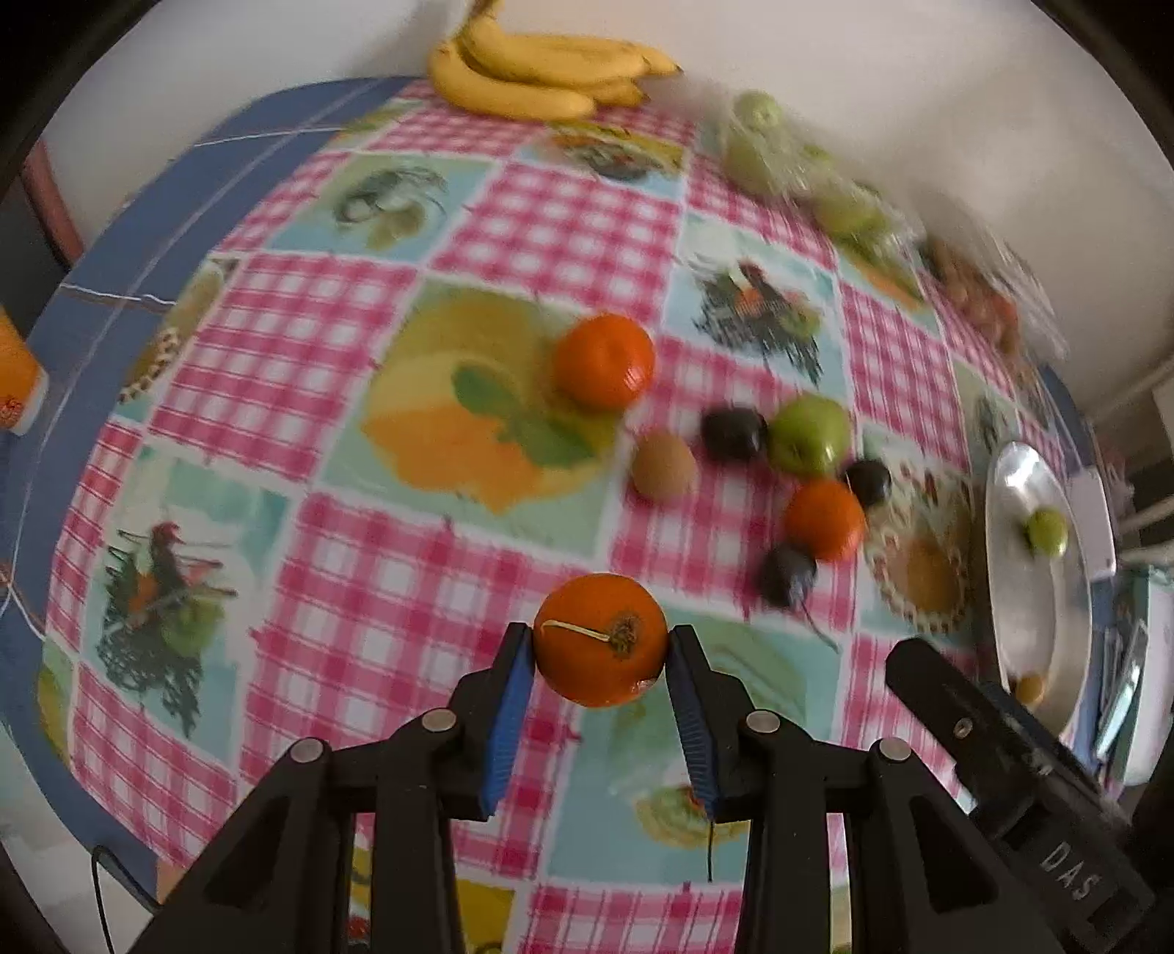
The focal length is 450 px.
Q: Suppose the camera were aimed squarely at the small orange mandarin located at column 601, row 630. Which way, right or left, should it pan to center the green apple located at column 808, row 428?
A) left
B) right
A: B
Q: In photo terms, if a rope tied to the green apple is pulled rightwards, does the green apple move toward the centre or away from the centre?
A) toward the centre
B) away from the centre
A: B
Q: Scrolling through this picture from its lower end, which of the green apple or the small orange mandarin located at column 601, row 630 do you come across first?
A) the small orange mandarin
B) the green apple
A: A
